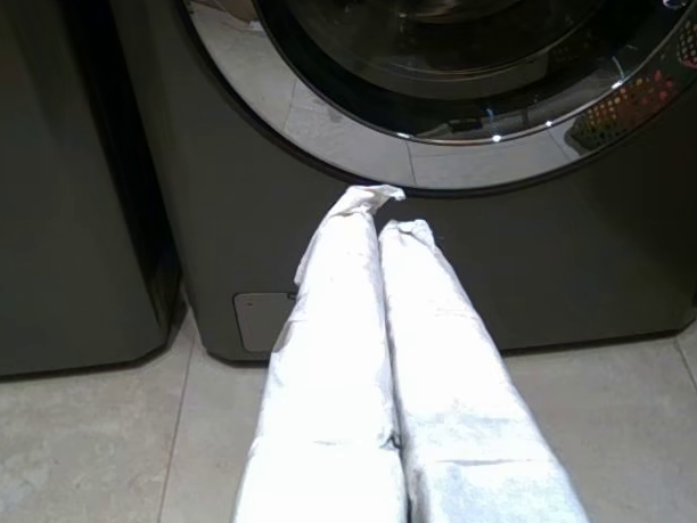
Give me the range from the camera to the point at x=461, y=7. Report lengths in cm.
68.6

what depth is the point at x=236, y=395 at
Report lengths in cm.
97.4

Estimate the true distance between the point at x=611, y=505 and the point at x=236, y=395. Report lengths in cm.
47.1

